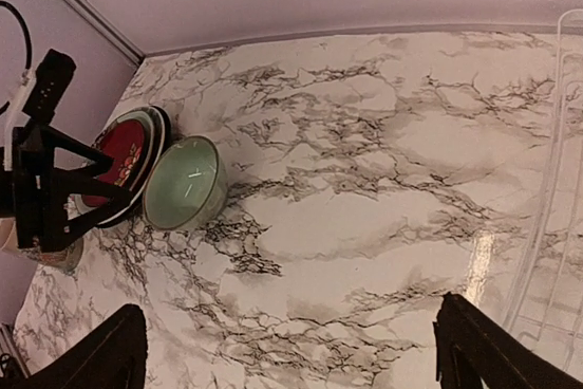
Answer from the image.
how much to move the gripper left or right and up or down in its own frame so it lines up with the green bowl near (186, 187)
left by 12.2 centimetres / down by 15.6 centimetres
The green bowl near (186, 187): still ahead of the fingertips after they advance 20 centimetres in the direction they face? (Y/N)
Y
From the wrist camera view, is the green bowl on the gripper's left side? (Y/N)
Y
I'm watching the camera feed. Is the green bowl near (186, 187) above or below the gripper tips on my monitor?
above
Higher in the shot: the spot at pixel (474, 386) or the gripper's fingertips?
the gripper's fingertips
